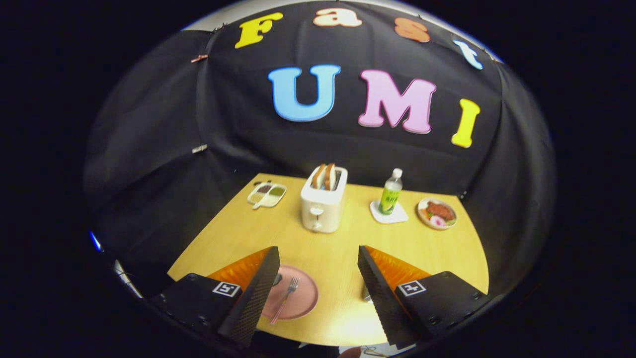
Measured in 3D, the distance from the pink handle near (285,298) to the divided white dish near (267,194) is 53.6 cm.
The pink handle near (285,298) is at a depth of 30.6 cm.
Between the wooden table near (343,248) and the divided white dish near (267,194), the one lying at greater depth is the divided white dish.
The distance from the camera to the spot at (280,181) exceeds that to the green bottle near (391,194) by 33.6 cm.
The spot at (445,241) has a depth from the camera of 42.9 cm.
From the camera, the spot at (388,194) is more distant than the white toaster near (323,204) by 7.3 cm.
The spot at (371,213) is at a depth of 63.0 cm.
